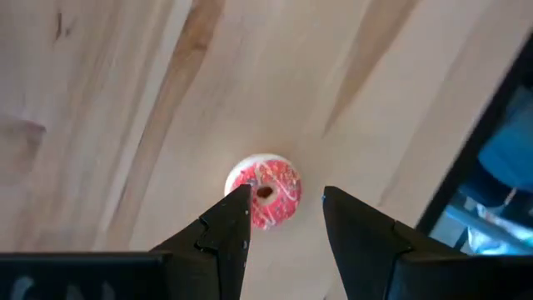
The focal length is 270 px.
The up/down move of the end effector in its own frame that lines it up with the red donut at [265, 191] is 2.9 cm down.
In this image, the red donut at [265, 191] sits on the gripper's left.
